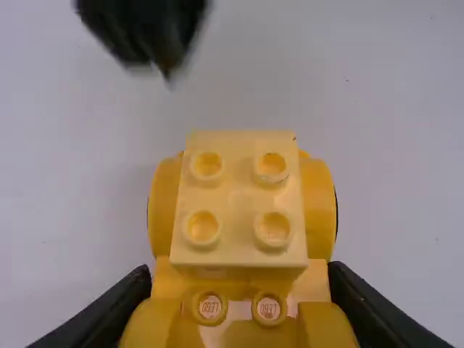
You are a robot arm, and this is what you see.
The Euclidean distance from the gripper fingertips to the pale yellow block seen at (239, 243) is 1.2 in.
